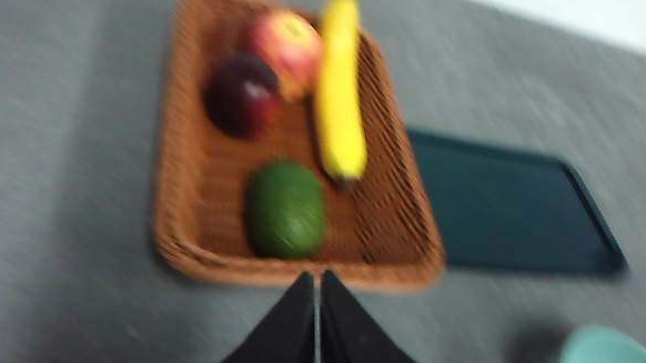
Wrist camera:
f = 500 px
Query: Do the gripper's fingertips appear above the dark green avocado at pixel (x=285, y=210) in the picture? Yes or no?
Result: no
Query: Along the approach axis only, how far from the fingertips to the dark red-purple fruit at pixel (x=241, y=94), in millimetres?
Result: 272 millimetres
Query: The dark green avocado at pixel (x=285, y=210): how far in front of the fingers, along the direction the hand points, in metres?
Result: 0.194 metres
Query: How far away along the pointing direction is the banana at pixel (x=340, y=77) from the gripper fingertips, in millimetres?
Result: 344 millimetres
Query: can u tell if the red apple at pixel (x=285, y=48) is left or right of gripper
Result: left
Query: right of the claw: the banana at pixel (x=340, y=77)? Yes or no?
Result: yes
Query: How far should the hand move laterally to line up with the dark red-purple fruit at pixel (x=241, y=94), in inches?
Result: 2.3 inches left
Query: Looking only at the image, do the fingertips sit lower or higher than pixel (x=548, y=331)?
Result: higher
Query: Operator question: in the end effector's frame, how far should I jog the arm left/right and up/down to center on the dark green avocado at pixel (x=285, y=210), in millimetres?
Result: 22 millimetres left; 72 millimetres down
